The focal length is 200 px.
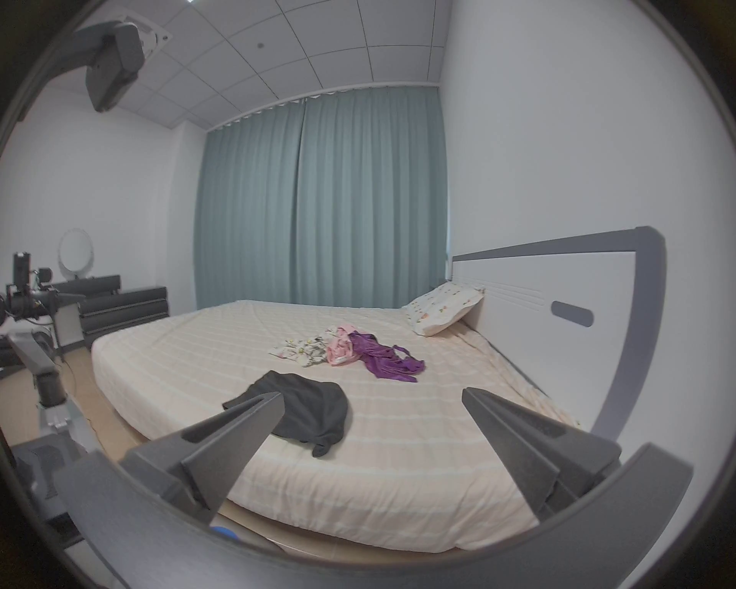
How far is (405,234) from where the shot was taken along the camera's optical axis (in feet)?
6.222

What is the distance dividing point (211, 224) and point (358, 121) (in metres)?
2.279

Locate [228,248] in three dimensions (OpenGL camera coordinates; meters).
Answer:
(-1.772, 0.597, -2.190)

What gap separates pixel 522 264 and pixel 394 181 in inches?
63.85

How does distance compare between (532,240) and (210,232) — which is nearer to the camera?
(532,240)

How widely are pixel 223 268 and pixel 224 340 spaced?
6.297 ft

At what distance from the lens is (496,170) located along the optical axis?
774 mm

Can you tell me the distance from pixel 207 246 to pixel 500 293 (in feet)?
10.472

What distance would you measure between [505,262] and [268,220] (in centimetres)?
228.2

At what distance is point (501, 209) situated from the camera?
2.538 ft

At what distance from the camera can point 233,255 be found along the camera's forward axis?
7.207 ft

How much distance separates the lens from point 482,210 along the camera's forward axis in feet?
3.271

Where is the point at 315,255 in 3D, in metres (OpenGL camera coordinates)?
(-0.552, 0.413, -2.047)

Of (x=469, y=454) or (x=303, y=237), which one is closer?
(x=469, y=454)

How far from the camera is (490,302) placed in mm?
852

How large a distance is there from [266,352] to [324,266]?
54.89 inches

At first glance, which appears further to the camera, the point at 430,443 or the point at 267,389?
the point at 267,389

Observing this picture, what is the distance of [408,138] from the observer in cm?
172.6

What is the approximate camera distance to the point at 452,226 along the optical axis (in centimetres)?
165.8

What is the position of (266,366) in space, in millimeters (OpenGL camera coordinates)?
(-367, -260, -658)

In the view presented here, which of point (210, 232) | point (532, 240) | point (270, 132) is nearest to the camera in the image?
point (532, 240)

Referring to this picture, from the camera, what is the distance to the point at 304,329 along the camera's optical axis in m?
1.089

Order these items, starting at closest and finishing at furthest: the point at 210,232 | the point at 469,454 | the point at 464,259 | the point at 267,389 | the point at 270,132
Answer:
1. the point at 469,454
2. the point at 267,389
3. the point at 464,259
4. the point at 270,132
5. the point at 210,232
